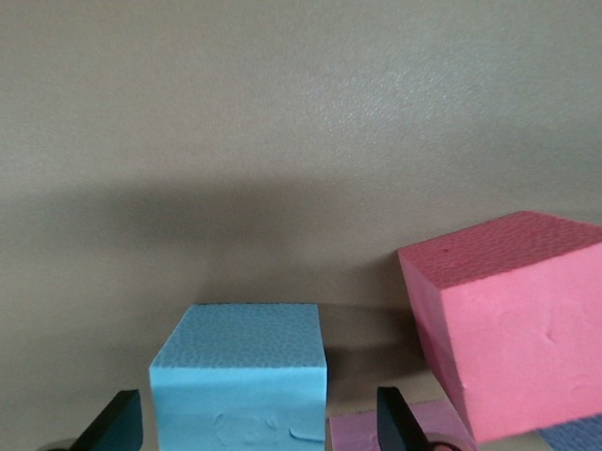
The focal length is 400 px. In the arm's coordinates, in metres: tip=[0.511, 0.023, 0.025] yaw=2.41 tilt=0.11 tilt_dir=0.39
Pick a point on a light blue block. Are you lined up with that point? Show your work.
Light blue block: at (238, 402)
Going straight down, the gripper lands at: (259, 395)
Error right in the picture ≈ -0.003 m
Error up in the picture ≈ 0.017 m
Picture right, in the arm's axes = (cos(yaw), sin(yaw)) = (cos(2.41), sin(2.41)) = (-0.744, 0.668)
Picture up, in the arm's axes = (-sin(yaw), cos(yaw)) = (-0.668, -0.744)
Move = error right × picture right + error up × picture up = -0.003 × (-0.744, 0.668) + 0.017 × (-0.668, -0.744) = (-0.009, -0.015) m
Goal = tip + move = (0.511, 0.023) + (-0.009, -0.015) = (0.502, 0.008) m
Length of the move = √((-0.009)² + (-0.015)²) = 0.017 m
Lined up (within 0.02 m)? 0.017 < 0.02, so yes
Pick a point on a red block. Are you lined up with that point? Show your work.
Red block: at (510, 321)
Going straight down, the gripper lands at: (259, 395)
Error right in the picture ≈ 0.083 m
Error up in the picture ≈ 0.044 m
Picture right, in the arm's axes = (cos(yaw), sin(yaw)) = (cos(2.41), sin(2.41)) = (-0.744, 0.668)
Picture up, in the arm's axes = (-sin(yaw), cos(yaw)) = (-0.668, -0.744)
Move = error right × picture right + error up × picture up = 0.083 × (-0.744, 0.668) + 0.044 × (-0.668, -0.744) = (-0.091, 0.023) m
Goal = tip + move = (0.511, 0.023) + (-0.091, 0.023) = (0.420, 0.046) m
Length of the move = √((-0.091)² + 0.023²) = 0.094 m
Lined up (within 0.02 m)? 0.094 ≥ 0.02, so no
